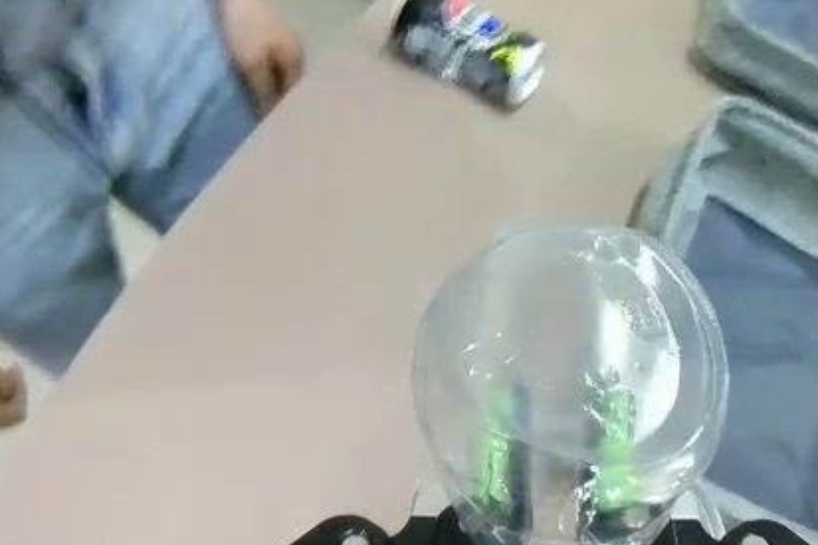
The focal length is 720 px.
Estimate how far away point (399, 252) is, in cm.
45.6
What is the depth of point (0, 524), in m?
0.318
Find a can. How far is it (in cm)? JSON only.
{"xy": [444, 34], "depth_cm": 50.6}
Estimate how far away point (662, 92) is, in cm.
57.5
